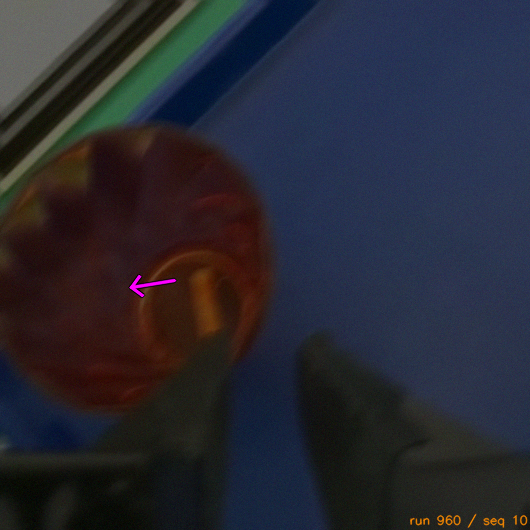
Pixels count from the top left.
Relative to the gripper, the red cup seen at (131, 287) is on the left.
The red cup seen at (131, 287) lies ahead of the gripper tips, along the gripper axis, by 6.2 cm.
